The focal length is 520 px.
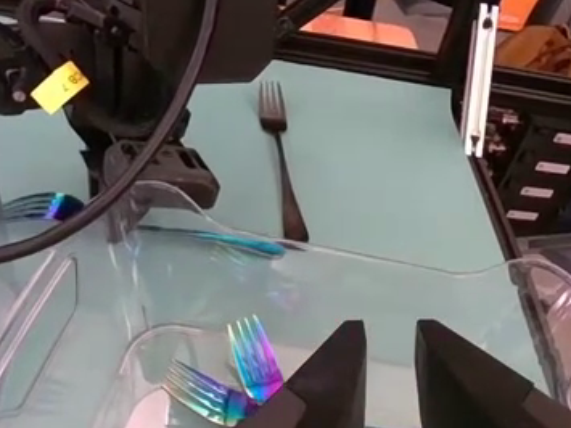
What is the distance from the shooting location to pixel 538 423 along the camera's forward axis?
0.194ft

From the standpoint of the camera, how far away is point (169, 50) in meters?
0.239

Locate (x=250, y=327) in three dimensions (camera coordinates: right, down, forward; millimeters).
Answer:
(-22, 72, 332)

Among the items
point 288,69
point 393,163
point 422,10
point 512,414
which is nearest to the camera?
point 512,414

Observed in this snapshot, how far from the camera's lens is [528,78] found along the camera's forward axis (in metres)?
0.621

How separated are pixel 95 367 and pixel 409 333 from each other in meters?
0.199

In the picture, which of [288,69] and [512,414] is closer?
[512,414]

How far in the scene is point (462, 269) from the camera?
39.9 centimetres

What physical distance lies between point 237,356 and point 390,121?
1.029ft

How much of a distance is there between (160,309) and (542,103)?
1.616ft

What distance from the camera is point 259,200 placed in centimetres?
42.7

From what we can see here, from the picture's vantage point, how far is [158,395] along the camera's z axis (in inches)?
11.72

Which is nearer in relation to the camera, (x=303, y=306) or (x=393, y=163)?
(x=303, y=306)

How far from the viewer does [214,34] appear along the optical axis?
9.20 inches

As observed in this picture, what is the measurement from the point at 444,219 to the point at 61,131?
330 millimetres

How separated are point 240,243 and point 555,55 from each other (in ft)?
3.015

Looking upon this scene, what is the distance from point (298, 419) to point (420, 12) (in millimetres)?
827

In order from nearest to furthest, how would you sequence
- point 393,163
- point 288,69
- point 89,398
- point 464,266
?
1. point 89,398
2. point 464,266
3. point 393,163
4. point 288,69

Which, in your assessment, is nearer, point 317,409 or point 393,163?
point 317,409

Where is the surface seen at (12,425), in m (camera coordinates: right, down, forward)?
(-0.142, 0.111, 0.278)

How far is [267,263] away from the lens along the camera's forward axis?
1.249ft

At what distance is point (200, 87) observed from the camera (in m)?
0.529

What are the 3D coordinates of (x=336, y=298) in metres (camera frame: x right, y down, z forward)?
(0.037, 0.060, 0.364)
